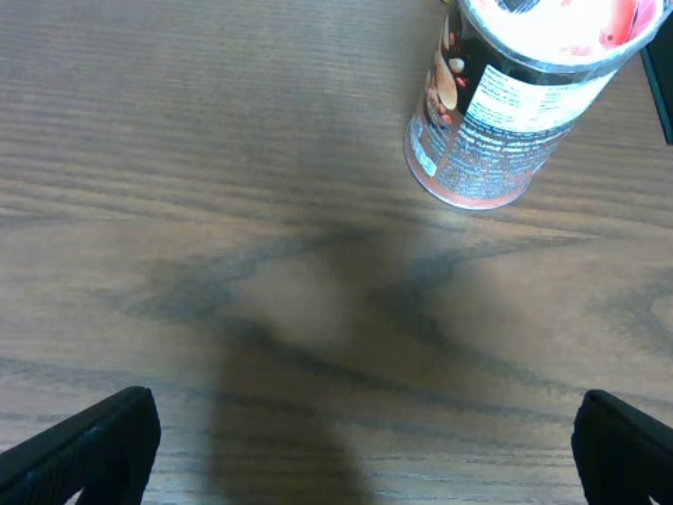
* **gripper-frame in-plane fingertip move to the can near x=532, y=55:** Right by 5.1 cm; up by 6.6 cm.
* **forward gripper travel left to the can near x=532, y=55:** 7.6 cm.
